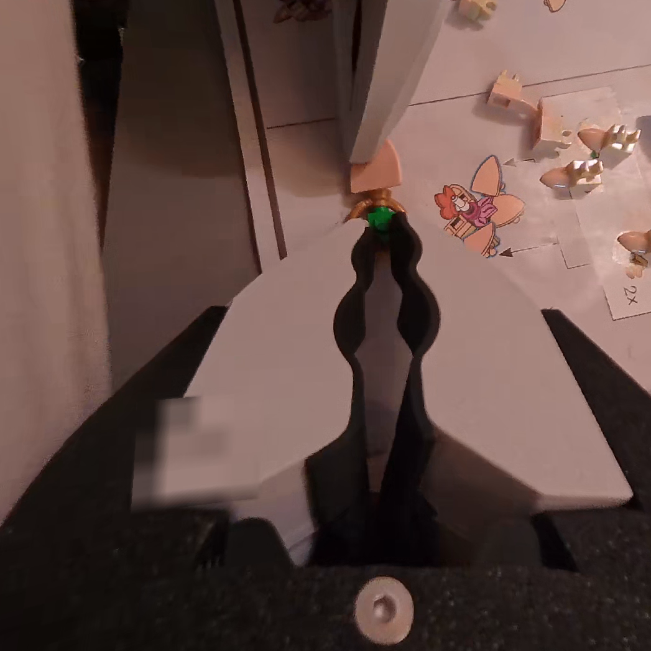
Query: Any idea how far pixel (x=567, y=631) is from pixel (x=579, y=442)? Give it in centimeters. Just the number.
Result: 2.6
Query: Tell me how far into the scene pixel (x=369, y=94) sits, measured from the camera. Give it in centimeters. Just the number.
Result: 12.1
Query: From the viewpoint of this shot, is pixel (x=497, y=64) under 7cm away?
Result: Nope.
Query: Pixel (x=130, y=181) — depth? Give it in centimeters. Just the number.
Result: 15.3
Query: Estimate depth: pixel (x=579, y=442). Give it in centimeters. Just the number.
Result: 6.9
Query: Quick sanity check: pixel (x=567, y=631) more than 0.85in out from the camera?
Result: Yep.
